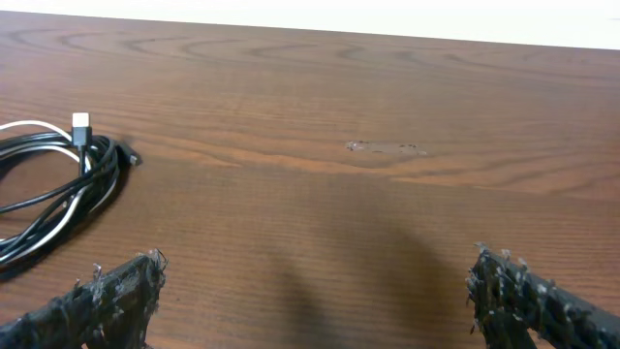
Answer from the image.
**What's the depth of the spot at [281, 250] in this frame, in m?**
0.235 m from the camera.

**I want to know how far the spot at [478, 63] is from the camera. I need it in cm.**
Somewhere near 46.3 cm.

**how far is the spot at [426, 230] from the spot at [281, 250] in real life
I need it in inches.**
roughly 4.6 in

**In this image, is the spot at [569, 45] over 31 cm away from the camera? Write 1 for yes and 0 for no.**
1

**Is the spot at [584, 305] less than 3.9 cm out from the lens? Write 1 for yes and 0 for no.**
0

